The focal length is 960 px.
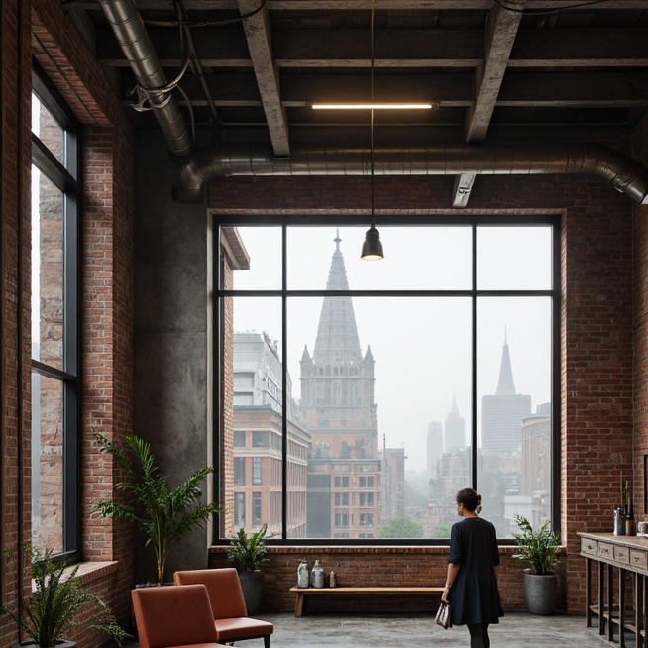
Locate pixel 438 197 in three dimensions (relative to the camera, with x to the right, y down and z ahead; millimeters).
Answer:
(1366, -1499, 11533)

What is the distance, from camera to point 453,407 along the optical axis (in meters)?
11.7

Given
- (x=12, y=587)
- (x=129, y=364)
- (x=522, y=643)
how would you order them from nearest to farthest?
(x=12, y=587), (x=522, y=643), (x=129, y=364)

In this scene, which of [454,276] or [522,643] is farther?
[454,276]

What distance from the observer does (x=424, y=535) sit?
1148cm

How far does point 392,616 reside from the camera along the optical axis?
1066cm

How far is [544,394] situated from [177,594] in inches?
235

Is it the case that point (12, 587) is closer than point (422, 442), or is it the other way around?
point (12, 587)

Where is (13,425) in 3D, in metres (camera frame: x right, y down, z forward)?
(-2.16, 0.71, 6.72)

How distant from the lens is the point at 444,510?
11.6m

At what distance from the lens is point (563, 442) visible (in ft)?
36.6

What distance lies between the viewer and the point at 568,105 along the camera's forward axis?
10.3 m

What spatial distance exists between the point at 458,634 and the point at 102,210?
5.62m

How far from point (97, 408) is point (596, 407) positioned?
562cm

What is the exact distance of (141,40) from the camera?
7.85m

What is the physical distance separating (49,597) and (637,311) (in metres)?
7.48

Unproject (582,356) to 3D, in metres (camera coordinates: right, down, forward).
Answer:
(3.02, 0.38, 11.14)

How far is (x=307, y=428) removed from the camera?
1184cm

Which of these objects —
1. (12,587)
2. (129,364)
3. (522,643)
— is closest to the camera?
(12,587)

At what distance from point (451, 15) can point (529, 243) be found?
375cm

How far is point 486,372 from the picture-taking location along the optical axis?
38.3 ft

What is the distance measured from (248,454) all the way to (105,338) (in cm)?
274

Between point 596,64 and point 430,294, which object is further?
point 430,294
